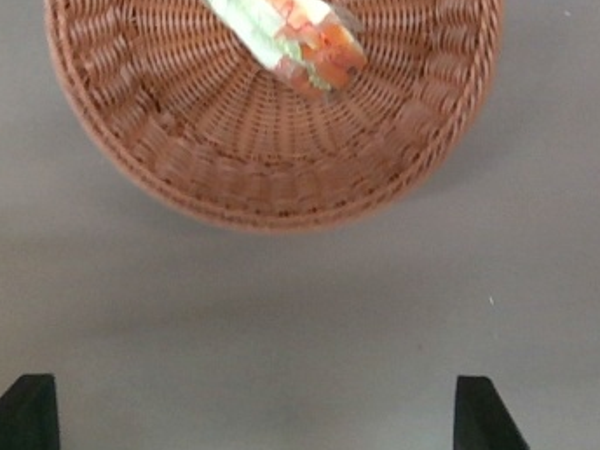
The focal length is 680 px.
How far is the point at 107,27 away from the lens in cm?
46.1

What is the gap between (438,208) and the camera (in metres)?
0.534

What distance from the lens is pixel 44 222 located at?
54.8cm

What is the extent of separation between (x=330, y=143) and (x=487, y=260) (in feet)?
0.543

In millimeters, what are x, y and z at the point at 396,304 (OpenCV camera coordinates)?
(81, 65, 570)

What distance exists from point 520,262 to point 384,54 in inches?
8.20

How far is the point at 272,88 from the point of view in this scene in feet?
1.584

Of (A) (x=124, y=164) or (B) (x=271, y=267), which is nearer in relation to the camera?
(A) (x=124, y=164)

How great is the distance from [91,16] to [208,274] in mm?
225

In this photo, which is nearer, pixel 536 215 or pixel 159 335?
pixel 536 215

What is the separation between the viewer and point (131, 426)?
629 millimetres

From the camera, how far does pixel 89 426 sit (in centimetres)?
63.0

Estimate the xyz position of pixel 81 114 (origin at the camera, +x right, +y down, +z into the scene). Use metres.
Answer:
(-0.147, -0.075, 0.452)

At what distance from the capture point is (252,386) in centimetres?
60.7

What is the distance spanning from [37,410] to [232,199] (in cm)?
34.9

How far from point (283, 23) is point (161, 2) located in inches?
5.65

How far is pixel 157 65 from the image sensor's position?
0.483 m

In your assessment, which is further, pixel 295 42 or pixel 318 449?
pixel 318 449

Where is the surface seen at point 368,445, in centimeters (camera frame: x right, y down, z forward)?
(6.3, 19.9, 63.1)

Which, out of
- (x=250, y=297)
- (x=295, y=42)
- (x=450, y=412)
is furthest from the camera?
(x=450, y=412)

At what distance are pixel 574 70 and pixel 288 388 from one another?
354 mm

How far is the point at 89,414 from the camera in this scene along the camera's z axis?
62.4 cm

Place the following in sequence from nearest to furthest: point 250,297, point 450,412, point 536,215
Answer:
point 536,215
point 250,297
point 450,412
